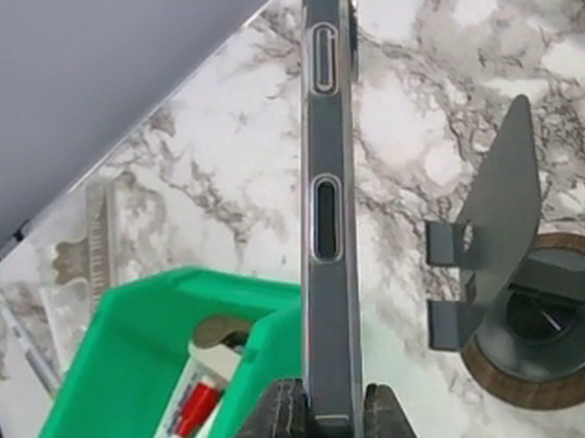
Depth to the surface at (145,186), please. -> The camera is 0.580 meters from the surface at (145,186).
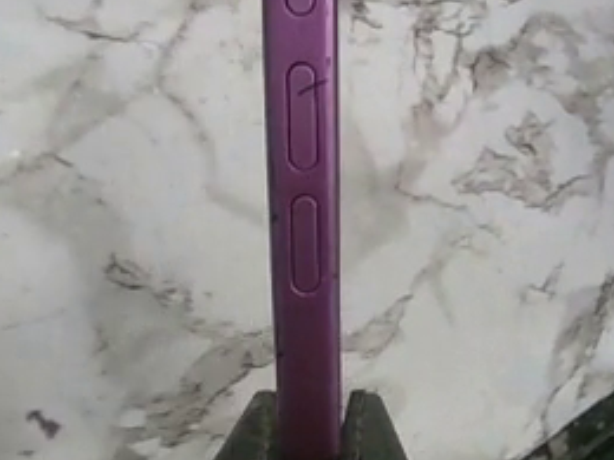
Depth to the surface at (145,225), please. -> The camera is 0.274 meters from the surface at (145,225).
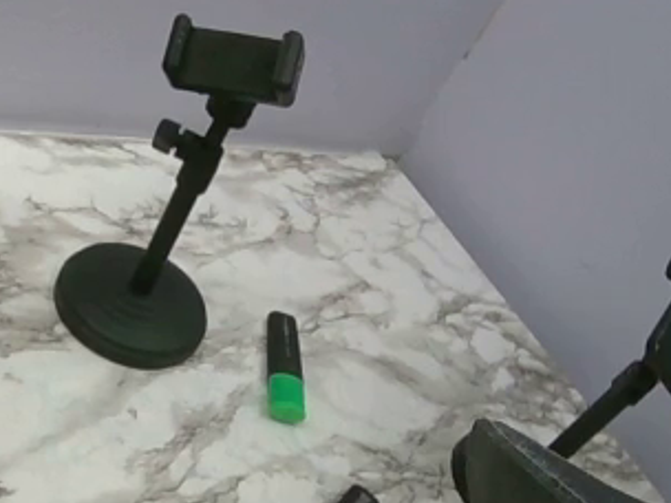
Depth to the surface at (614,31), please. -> The camera is 0.847 meters from the surface at (614,31).
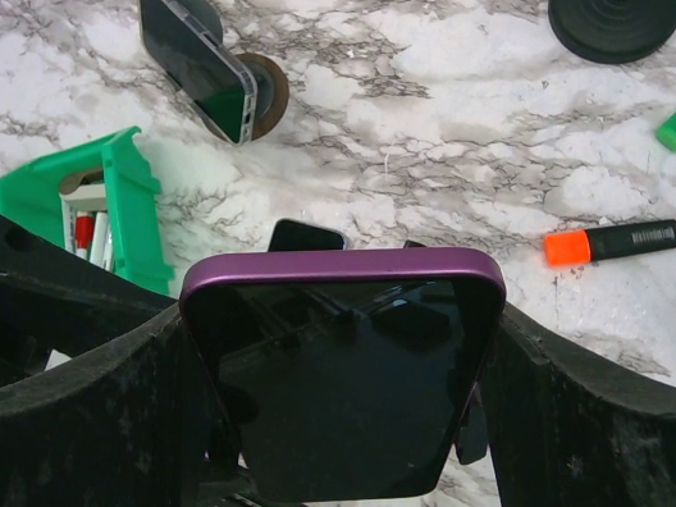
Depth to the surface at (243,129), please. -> The camera is 0.405 meters from the surface at (243,129).
